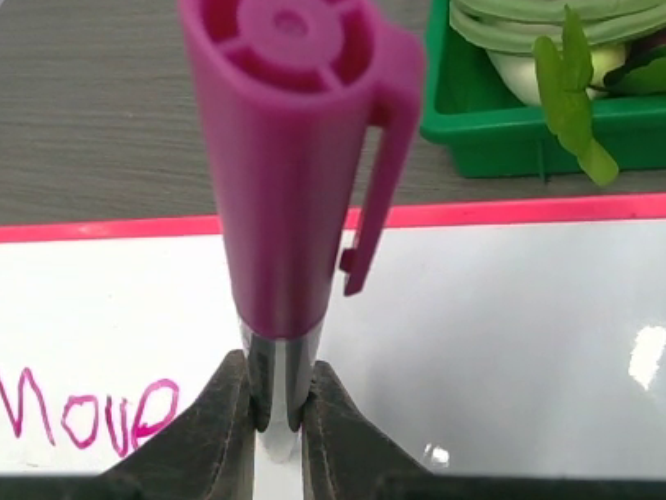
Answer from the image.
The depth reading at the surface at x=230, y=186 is 5.0 cm.
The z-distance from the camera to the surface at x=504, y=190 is 37.4 cm.
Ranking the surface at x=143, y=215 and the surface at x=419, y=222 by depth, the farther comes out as the surface at x=143, y=215.
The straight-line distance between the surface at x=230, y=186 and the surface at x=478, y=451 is 14.0 cm.
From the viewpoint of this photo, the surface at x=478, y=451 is 16.9 cm away.
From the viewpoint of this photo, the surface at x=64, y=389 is 21.4 cm away.
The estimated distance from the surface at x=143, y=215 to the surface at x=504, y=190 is 25.1 cm.
